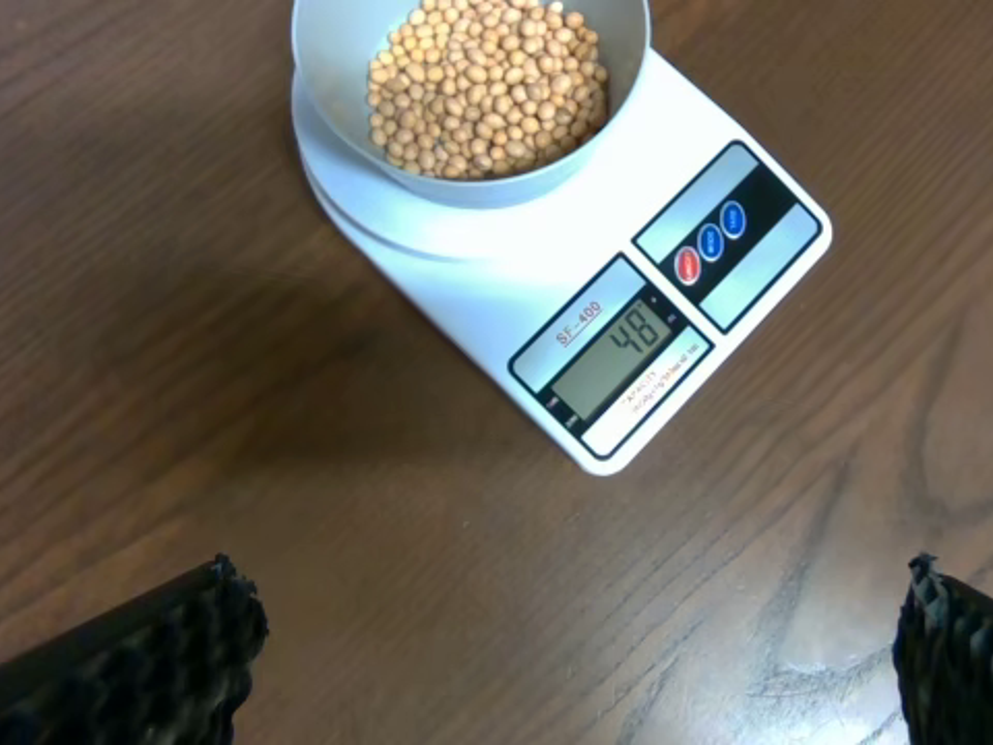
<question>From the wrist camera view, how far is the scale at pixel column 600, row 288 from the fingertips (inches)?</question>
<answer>7.5 inches</answer>
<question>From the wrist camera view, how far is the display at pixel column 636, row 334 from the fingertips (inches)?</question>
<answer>7.3 inches</answer>
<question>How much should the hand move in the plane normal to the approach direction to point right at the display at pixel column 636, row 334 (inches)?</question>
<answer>right: 0.8 inches; down: 1.3 inches</answer>
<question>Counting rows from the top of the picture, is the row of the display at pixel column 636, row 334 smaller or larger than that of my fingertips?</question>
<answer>smaller</answer>
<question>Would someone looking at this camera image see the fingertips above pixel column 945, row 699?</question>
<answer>yes</answer>
